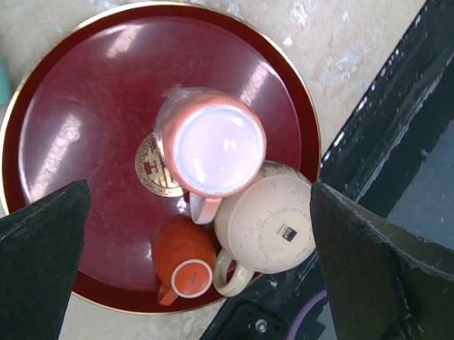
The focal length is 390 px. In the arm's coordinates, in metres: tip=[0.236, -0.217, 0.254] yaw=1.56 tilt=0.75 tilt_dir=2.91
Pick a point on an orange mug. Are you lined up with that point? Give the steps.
Orange mug: pixel (184, 245)
Going straight down, the gripper lands at: (167, 135)
Error right in the image: about 0.019 m
Error up in the image: about -0.111 m
Image right, in the arm's axes = (cos(yaw), sin(yaw)) = (cos(1.56), sin(1.56)) = (0.011, 1.000)
Image up, in the arm's axes = (-sin(yaw), cos(yaw)) = (-1.000, 0.011)
Move = error right * image right + error up * image up = 0.019 * (0.011, 1.000) + (-0.111) * (-1.000, 0.011) = (0.111, 0.018) m
Goal = tip + move = (0.236, -0.217) + (0.111, 0.018) = (0.347, -0.199) m
Length of the move = sqrt(0.111^2 + 0.018^2) = 0.112 m
Lined up (within 0.02 m)? 0.112 >= 0.02, so no
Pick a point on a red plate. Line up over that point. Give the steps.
Red plate: pixel (151, 47)
Going straight down, the gripper lands at: (167, 135)
Error right in the image: about -0.008 m
Error up in the image: about 0.072 m
Image right, in the arm's axes = (cos(yaw), sin(yaw)) = (cos(1.56), sin(1.56)) = (0.011, 1.000)
Image up, in the arm's axes = (-sin(yaw), cos(yaw)) = (-1.000, 0.011)
Move = error right * image right + error up * image up = -0.008 * (0.011, 1.000) + 0.072 * (-1.000, 0.011) = (-0.072, -0.007) m
Goal = tip + move = (0.236, -0.217) + (-0.072, -0.007) = (0.164, -0.224) m
Length of the move = sqrt((-0.072)^2 + (-0.007)^2) = 0.072 m
Already lined up (within 0.02 m)? 0.072 >= 0.02, so no
